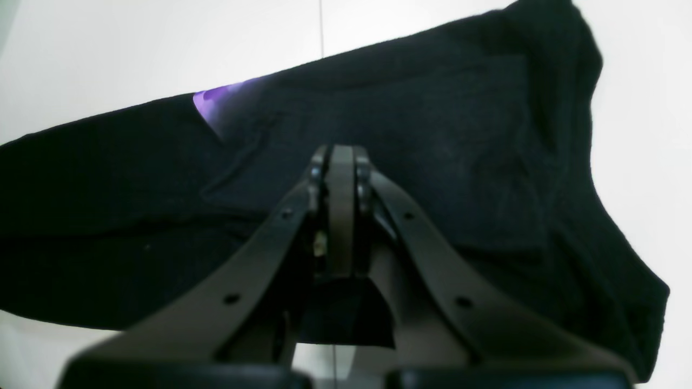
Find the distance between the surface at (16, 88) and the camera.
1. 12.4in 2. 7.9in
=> 1
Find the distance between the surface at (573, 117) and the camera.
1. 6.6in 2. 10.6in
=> 1
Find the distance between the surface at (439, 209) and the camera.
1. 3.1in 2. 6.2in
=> 2
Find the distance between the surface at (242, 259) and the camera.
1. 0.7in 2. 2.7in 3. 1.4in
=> 2
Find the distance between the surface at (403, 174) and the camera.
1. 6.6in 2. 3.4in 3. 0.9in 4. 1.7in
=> 1
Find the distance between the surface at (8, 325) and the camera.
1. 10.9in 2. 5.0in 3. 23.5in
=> 1
